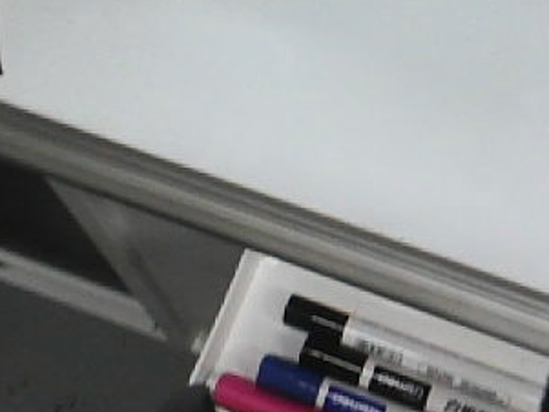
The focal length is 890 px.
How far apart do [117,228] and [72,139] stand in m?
0.21

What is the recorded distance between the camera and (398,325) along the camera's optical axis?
0.43 m

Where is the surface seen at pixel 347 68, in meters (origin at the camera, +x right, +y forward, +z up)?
(0.021, 0.260, 0.040)

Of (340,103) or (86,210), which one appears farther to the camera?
(86,210)

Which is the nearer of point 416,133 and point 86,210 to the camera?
point 416,133

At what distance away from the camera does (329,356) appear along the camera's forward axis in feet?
1.40

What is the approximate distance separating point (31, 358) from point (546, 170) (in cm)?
104.5

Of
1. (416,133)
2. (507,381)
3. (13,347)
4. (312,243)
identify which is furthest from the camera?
(13,347)

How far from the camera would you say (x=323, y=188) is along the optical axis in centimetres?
28.1

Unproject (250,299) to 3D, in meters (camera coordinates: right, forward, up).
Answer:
(-0.011, 0.446, -0.046)

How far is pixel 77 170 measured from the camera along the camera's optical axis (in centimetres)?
31.0

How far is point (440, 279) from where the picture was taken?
0.28m

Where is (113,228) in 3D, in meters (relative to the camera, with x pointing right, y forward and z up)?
(-0.088, 0.513, -0.013)

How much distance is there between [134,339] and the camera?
1185 mm

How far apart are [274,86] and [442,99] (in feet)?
0.17

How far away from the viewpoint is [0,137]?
1.042ft

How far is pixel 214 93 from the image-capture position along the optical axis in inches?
11.10

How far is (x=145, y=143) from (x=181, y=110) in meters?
0.02

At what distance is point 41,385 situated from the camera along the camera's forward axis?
1182mm

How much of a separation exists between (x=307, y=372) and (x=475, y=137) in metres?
0.20

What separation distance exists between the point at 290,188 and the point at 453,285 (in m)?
0.06

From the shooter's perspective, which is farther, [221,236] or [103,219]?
[103,219]

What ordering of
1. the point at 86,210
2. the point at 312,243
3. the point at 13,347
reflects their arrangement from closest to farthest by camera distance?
the point at 312,243 → the point at 86,210 → the point at 13,347
